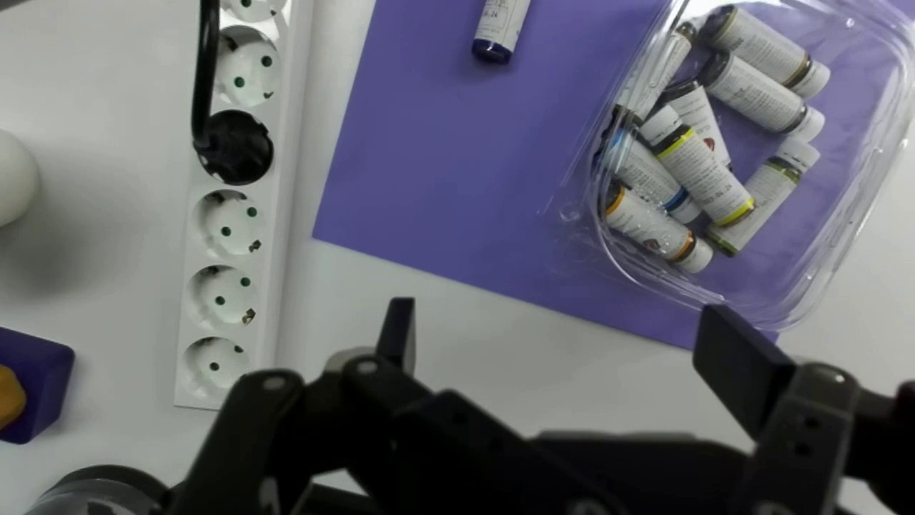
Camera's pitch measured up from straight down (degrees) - 12 degrees
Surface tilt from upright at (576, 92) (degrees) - 90 degrees
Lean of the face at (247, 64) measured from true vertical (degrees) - 86 degrees
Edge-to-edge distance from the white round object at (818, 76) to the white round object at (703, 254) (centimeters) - 10.4 cm
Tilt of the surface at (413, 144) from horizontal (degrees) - 0 degrees
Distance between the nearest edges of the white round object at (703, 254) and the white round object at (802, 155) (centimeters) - 6.5 cm
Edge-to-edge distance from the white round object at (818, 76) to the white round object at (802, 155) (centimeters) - 2.6 cm
